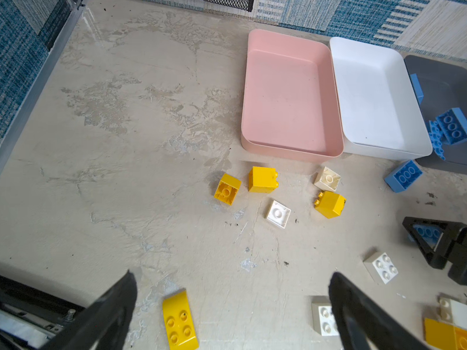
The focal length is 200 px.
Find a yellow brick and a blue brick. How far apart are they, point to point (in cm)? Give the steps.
Yellow brick: pixel (178, 320), depth ≈ 24.2 cm
Blue brick: pixel (416, 84), depth ≈ 44.1 cm
Difference across the image ≈ 59.6 cm
Depth difference = 44.1 - 24.2 = 19.9 cm
Straight-line distance = √(difference across the image² + depth difference²) = √(59.6² + 19.9²) = 62.8 cm
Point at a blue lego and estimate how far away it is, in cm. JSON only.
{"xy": [400, 179], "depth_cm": 37.1}
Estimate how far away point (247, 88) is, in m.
0.41
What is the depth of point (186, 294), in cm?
26.2
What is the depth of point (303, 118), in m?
0.40
